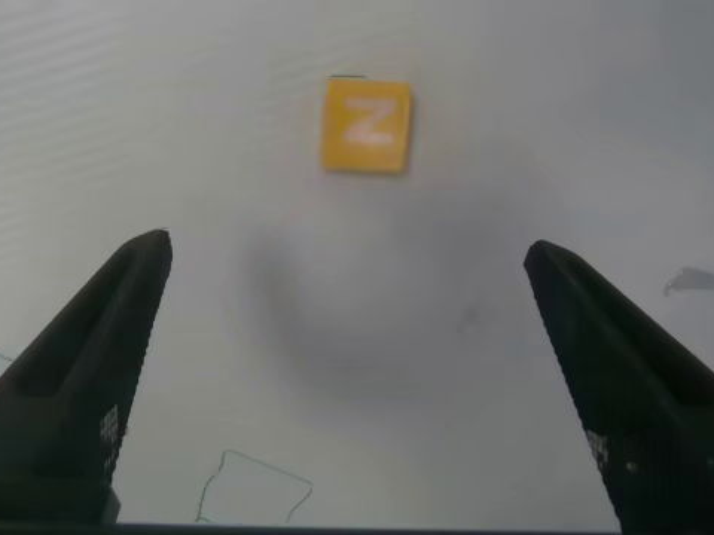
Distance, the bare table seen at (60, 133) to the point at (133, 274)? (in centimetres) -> My estimate is 10 cm.
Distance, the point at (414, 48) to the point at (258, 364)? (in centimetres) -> My estimate is 14 cm.
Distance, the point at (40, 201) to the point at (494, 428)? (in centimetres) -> My estimate is 23 cm.
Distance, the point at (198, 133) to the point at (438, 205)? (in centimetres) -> My estimate is 10 cm.
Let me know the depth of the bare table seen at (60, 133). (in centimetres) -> Roughly 17 cm from the viewpoint.
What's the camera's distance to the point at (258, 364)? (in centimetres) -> Depth: 21 cm.
